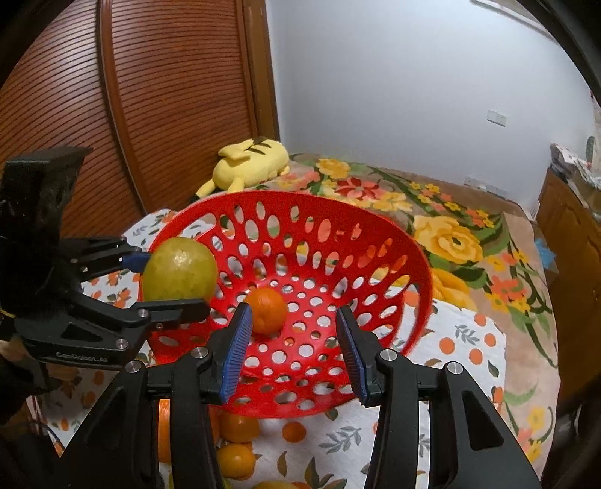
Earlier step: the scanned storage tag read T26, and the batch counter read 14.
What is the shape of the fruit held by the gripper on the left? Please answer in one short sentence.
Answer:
The fruit is roughly round.
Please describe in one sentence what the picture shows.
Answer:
Black robotic grippers are positioned around a red perforated basket and several fruits above a bed with floral and leaf-patterned coverings, with a yellow plush toy and a wooden wardrobe behind.
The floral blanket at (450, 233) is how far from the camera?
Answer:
75.0 centimetres
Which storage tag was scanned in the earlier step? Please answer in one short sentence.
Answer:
The scanned storage tag was T26.
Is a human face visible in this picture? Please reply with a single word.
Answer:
No
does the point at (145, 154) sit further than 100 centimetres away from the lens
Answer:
no
